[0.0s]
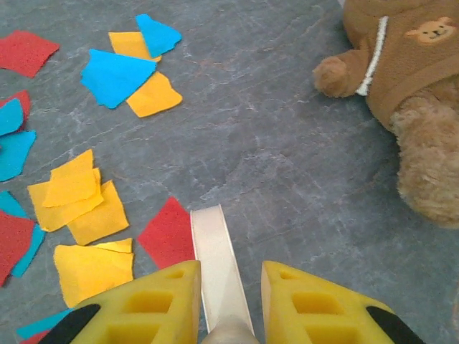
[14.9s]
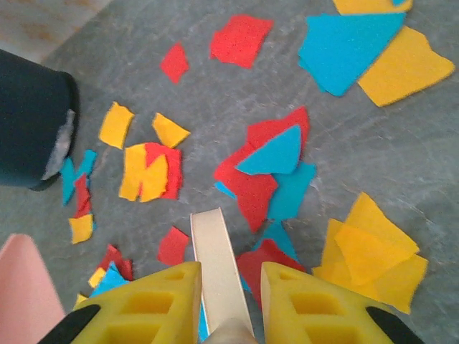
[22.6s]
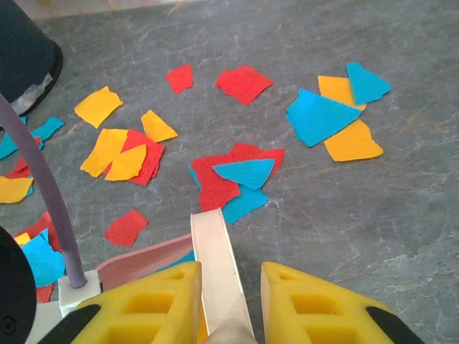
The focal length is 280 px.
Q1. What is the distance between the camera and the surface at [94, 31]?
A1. 512 mm

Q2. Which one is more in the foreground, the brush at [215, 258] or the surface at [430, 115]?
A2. The brush at [215, 258]

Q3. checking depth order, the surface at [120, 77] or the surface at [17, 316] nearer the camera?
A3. The surface at [17, 316]

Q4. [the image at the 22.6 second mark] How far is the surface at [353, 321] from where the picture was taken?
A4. 59 mm

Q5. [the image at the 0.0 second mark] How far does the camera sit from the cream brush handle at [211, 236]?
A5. 169 mm

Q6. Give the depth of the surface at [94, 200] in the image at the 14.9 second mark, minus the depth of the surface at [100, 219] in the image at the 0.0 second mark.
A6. 152 mm

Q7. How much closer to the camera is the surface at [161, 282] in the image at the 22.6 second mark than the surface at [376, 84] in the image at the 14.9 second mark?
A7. 139 mm

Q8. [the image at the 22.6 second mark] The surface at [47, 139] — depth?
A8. 408 mm

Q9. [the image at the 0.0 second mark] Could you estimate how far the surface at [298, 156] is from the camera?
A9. 295 mm

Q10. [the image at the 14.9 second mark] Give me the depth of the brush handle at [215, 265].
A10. 159 mm

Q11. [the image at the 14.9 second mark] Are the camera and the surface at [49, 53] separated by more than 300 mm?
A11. Yes

